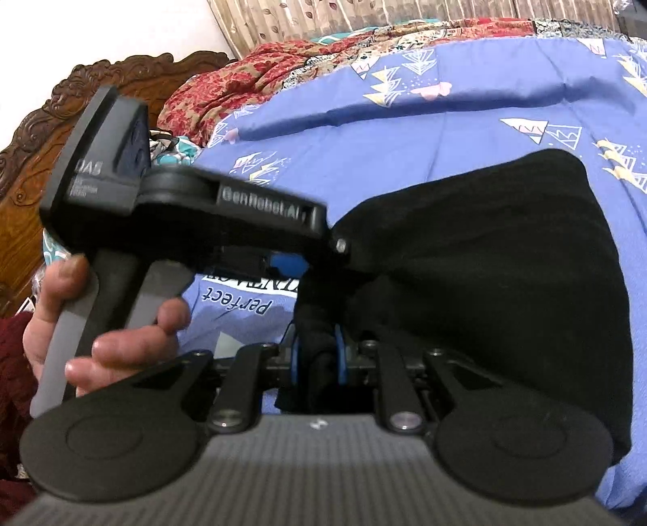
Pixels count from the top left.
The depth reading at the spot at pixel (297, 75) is 0.817 metres.
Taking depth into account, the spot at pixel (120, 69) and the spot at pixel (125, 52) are 0.127 metres apart.
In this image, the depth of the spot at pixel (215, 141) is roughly 0.906 metres.
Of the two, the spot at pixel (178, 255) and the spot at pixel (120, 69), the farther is the spot at pixel (120, 69).
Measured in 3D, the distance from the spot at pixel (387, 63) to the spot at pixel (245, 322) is 0.652 metres.
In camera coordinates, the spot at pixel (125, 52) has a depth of 0.914 metres.
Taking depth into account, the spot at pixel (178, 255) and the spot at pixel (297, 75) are 0.881 metres apart.
